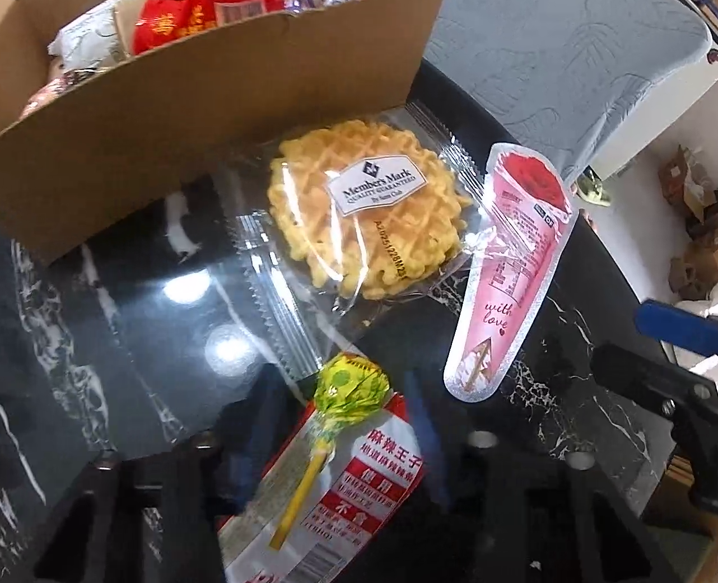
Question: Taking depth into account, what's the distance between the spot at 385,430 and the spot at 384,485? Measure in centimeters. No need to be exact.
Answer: ~2 cm.

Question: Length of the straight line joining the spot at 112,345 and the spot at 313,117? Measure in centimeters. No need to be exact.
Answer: ~15 cm.

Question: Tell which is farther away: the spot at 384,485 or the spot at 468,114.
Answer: The spot at 468,114.

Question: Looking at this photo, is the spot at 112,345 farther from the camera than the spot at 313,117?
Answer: No.

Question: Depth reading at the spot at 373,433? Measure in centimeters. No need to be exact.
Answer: ~13 cm.

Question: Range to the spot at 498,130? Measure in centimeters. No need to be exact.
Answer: ~21 cm.

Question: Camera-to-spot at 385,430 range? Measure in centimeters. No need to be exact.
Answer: ~13 cm.

